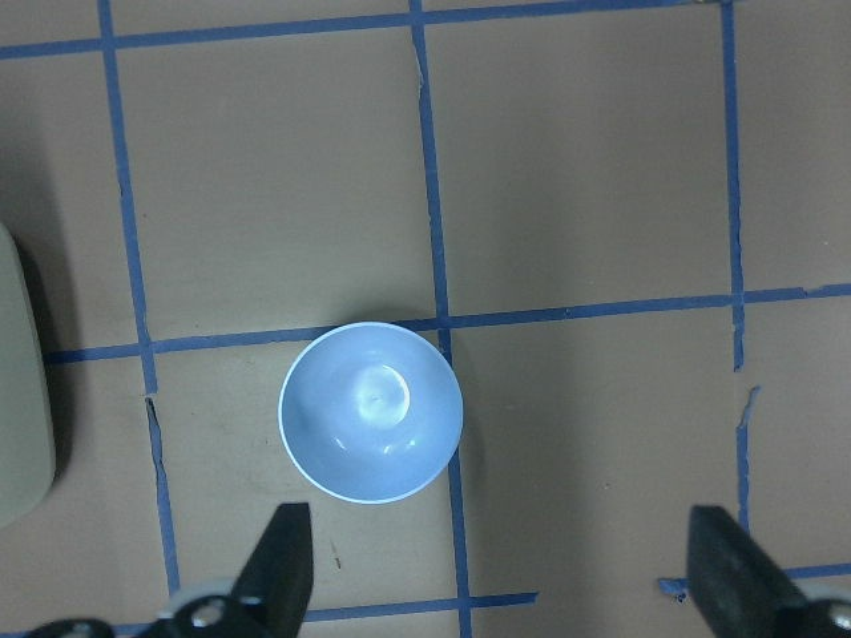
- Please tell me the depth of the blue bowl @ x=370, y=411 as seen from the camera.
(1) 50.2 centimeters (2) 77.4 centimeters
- 1
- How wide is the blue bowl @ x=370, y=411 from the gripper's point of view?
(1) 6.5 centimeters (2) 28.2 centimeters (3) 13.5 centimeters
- 3
